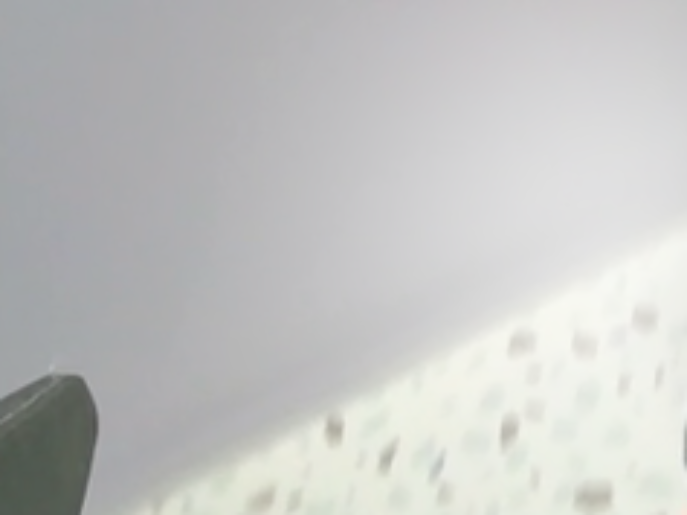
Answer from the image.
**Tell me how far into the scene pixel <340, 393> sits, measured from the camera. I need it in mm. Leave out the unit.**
661

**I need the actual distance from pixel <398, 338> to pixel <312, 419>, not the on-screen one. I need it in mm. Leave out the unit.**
77

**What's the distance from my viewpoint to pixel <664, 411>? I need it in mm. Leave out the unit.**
554

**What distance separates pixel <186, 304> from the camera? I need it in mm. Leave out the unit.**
615

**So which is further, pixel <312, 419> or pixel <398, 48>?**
pixel <312, 419>

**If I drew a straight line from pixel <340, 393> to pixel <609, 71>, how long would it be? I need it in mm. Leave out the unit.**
265

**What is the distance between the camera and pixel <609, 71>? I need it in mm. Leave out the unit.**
615

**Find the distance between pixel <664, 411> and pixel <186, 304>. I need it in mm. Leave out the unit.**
283

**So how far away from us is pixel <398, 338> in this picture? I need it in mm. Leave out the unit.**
671

